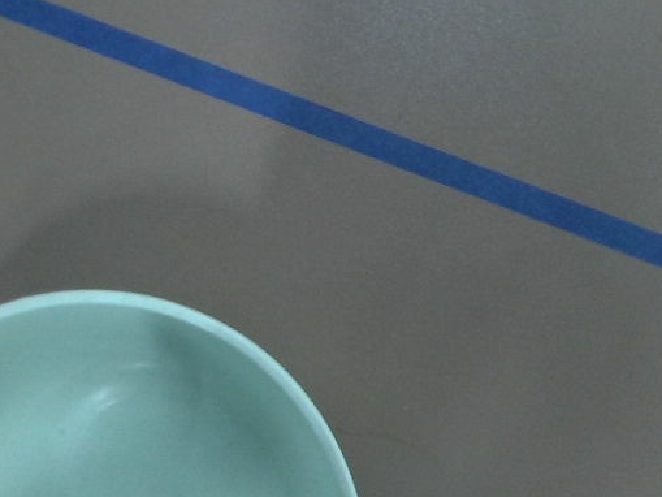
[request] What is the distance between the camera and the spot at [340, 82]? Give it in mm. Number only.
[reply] 198
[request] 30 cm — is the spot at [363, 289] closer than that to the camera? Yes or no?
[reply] yes
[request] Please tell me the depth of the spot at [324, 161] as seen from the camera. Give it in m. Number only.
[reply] 0.199
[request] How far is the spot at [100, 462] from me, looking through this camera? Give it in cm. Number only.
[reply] 18.9
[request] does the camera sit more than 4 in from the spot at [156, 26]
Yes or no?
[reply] yes
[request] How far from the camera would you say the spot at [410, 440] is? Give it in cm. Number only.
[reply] 20.6
